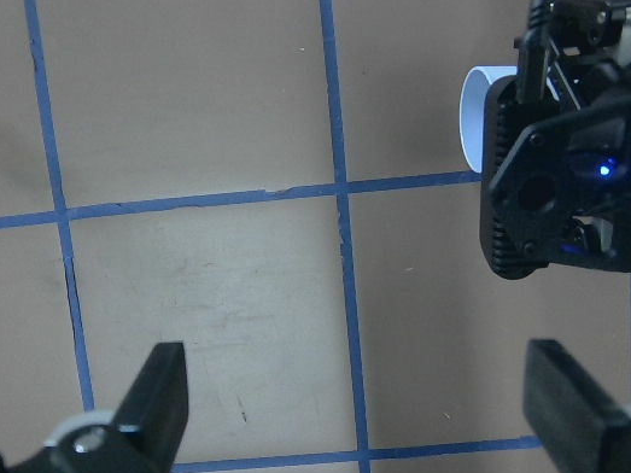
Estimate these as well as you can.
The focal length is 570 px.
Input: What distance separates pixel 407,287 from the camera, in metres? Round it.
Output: 0.48
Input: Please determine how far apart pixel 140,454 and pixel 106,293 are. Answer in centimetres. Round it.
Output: 41
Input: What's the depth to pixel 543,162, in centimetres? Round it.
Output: 21
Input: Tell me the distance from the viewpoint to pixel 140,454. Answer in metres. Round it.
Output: 0.11
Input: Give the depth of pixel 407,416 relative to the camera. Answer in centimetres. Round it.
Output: 50
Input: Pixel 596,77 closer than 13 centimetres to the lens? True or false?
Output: false
